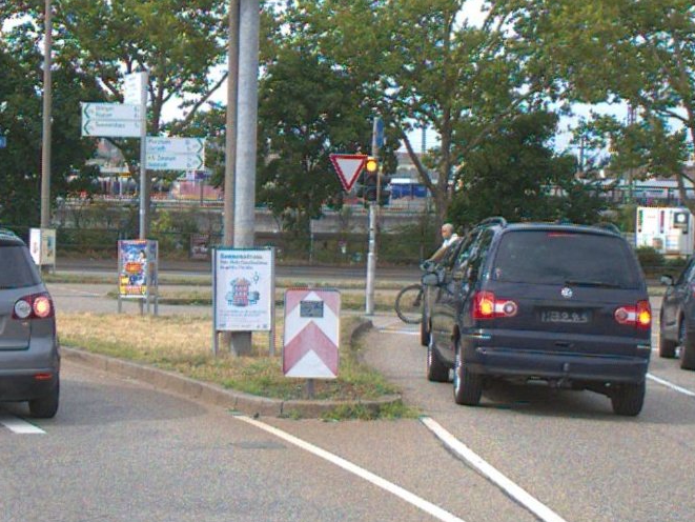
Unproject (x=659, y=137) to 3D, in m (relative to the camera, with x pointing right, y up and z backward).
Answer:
(12.58, 4.79, -71.01)

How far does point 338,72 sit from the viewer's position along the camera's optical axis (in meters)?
59.4

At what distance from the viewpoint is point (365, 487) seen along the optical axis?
11.0 m

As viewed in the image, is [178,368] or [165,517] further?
[178,368]

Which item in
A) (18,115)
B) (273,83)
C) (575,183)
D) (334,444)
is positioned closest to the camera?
(334,444)

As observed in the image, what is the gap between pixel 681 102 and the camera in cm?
6640

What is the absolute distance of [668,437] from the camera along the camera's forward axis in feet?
48.3

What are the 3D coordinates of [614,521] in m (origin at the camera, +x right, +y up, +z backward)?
(1.52, -1.43, -10.04)

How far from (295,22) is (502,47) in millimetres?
7215

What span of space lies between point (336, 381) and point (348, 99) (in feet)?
143

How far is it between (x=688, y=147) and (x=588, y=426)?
59760 mm

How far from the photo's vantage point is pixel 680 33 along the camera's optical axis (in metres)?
67.4

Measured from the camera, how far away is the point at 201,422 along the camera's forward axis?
561 inches

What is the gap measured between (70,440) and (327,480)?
8.55 ft

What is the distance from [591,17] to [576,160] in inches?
270

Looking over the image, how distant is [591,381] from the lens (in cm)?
1676

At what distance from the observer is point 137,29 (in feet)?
171

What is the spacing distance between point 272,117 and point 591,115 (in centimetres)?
1498

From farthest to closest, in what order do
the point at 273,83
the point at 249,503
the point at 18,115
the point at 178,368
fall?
the point at 273,83
the point at 18,115
the point at 178,368
the point at 249,503

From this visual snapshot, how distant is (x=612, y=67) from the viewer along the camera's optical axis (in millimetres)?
59862

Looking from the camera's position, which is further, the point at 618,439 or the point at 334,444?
the point at 618,439

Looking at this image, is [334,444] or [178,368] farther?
[178,368]

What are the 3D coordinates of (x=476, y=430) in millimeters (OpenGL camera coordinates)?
(1052, -1339, -14253)
